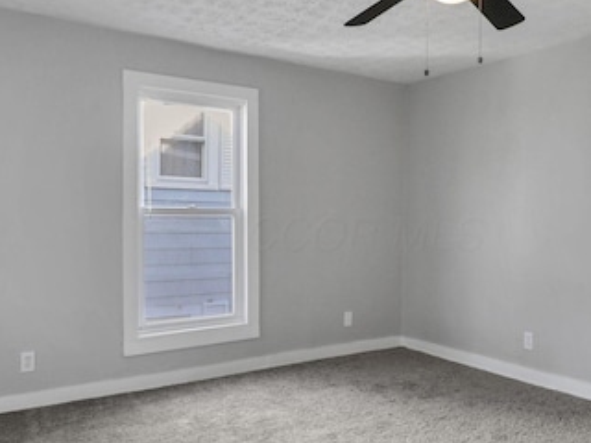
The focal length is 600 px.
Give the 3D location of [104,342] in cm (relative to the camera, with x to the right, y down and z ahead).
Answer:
(-124, 80, 416)

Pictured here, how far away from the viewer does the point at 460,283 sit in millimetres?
4850

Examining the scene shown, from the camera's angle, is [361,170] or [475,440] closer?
[475,440]

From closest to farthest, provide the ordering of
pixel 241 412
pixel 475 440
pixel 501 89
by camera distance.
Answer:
pixel 475 440 < pixel 241 412 < pixel 501 89

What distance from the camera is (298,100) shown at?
16.2 feet

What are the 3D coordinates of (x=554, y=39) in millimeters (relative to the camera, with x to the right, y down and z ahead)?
(1753, -1226, 3915)

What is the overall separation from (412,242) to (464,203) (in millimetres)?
709

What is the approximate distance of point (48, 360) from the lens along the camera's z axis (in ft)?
13.0

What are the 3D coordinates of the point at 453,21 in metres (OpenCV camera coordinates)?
(0.98, -1.23, 3.66)

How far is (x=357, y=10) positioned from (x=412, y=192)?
2129 millimetres

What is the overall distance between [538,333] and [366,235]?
1702 mm

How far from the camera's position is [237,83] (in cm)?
464

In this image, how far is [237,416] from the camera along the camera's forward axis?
12.0ft

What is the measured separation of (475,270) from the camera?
4.72 meters

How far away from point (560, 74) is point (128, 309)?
336 centimetres

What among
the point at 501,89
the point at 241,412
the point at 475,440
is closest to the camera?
the point at 475,440

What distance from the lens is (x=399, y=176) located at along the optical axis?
5414 millimetres

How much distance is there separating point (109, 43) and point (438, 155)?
8.74 feet

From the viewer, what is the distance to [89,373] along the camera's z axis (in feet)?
13.5

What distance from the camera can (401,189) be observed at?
5.43 meters

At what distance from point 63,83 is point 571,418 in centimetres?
373
